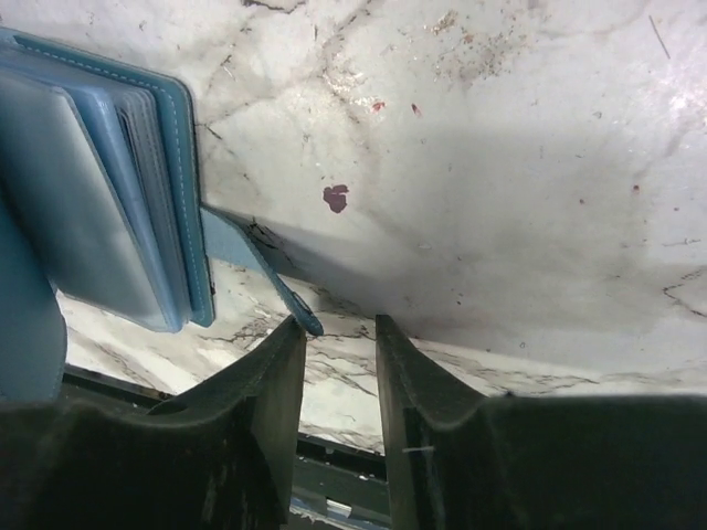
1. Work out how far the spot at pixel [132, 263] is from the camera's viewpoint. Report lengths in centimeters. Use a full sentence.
The camera sees the spot at pixel [132, 263] at a depth of 13.6 centimeters.
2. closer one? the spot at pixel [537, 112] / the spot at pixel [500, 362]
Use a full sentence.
Between the spot at pixel [537, 112] and the spot at pixel [500, 362], the lens is nearest to the spot at pixel [537, 112].
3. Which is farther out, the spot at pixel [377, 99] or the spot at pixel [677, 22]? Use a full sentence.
Checking the spot at pixel [377, 99] against the spot at pixel [677, 22], the farther from the camera turns out to be the spot at pixel [377, 99].
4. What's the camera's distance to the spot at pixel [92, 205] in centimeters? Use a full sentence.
From the viewpoint of this photo, the spot at pixel [92, 205] is 12.3 centimeters away.
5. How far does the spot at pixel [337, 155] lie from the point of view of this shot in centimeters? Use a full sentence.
The distance from the camera to the spot at pixel [337, 155] is 11.7 centimeters.
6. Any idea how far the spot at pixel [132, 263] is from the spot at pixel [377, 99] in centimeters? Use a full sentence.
Measured point to point, the spot at pixel [132, 263] and the spot at pixel [377, 99] are 9.1 centimeters apart.
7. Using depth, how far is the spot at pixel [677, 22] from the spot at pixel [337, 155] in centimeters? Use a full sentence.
The straight-line distance between the spot at pixel [677, 22] and the spot at pixel [337, 155] is 7.6 centimeters.
